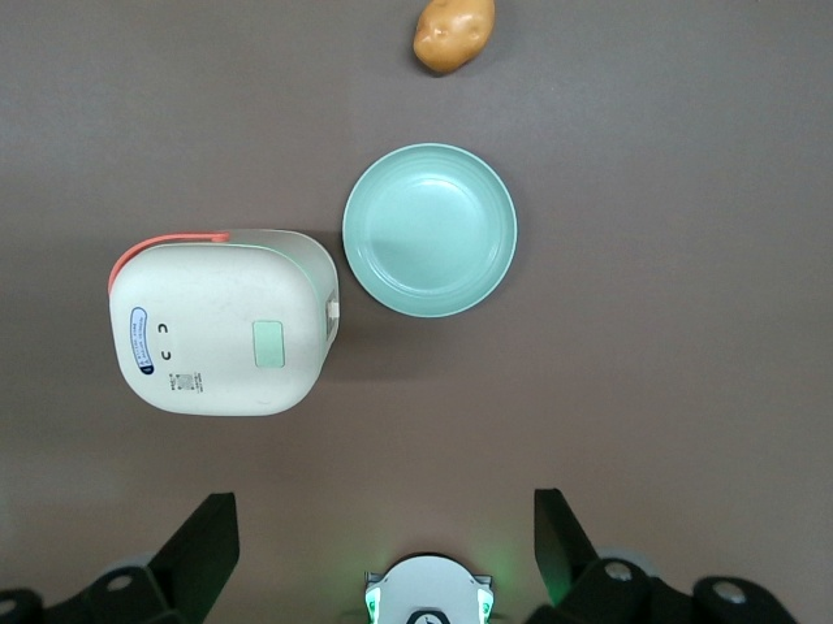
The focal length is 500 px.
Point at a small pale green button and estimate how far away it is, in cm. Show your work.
Pixel: (267, 330)
Edges: (267, 322), (270, 367)
Span in the image = sqrt((270 - 267)^2 + (367 - 322)^2) = 45 px
Physical span: about 4.2 cm
Distance = focal length * physical span / span in the image = 500 * 4.2 / 45 = 46.7 cm
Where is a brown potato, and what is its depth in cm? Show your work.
Pixel: (456, 26)
Edges: (415, 36), (488, 36)
Span in the image = 488 - 415 = 73 px
Physical span: about 7.3 cm
Distance = focal length * physical span / span in the image = 500 * 7.3 / 73 = 50.0 cm
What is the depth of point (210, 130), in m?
0.57
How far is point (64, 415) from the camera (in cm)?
67.4
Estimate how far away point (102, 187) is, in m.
0.59
